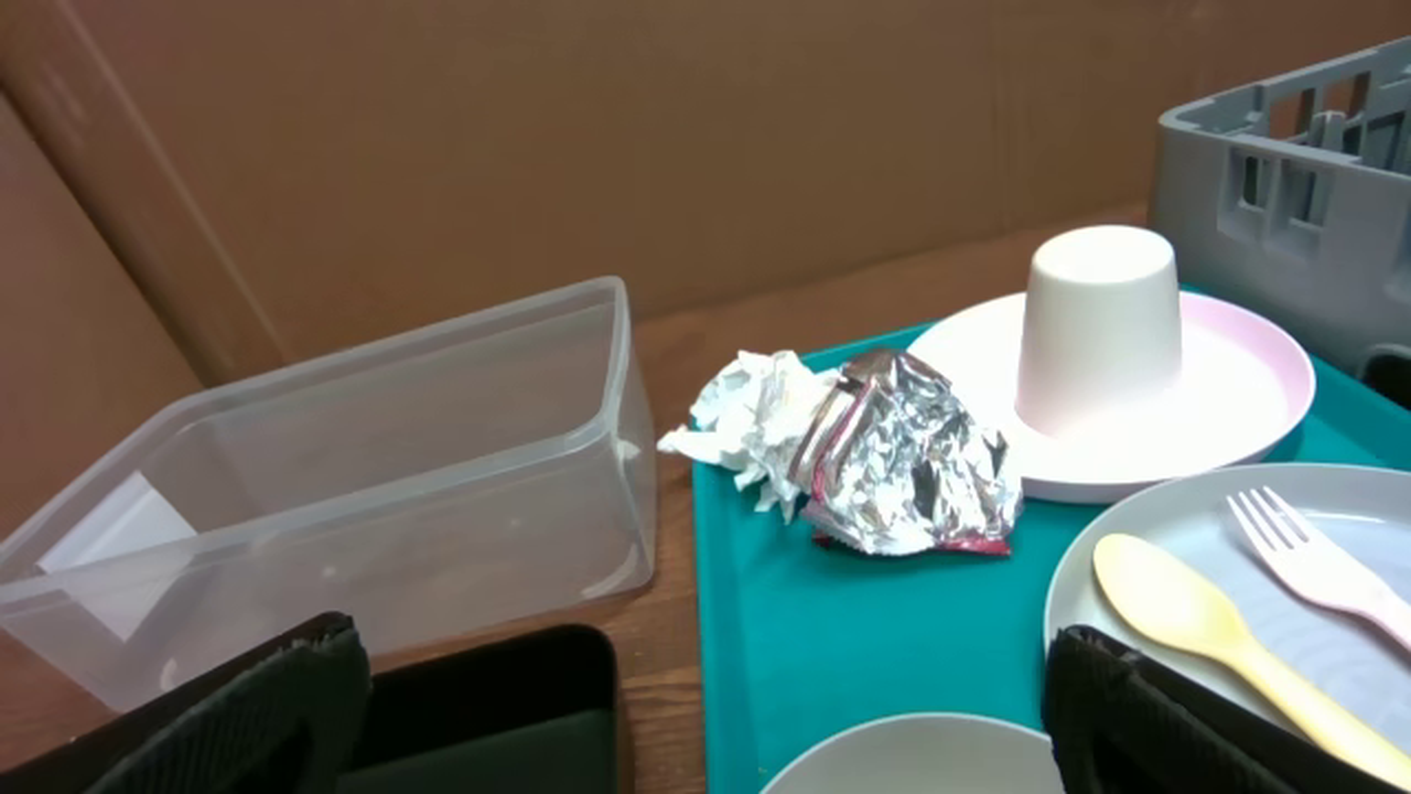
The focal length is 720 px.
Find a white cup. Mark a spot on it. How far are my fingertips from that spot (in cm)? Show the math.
Where the fingertips would meet: pixel (702, 652), depth ≈ 9.5 cm
White cup: pixel (1099, 349), depth ≈ 31.5 cm
Ahead = object depth - fingertip depth = 31.5 - 9.5 = 22.0 cm
Right of the fingertips ≈ 17.4 cm
Down from the fingertips ≈ -5.6 cm
Straight-line distance = √(ahead² + right² + down²) = √(22.0² + 17.4² + (-5.6)²) = 28.6 cm
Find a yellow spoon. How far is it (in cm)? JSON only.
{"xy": [1162, 596], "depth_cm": 25.2}
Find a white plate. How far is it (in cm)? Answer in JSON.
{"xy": [1354, 499], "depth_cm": 26.0}
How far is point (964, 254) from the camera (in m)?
0.572
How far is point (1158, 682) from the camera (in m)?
0.075
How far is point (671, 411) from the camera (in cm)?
48.3
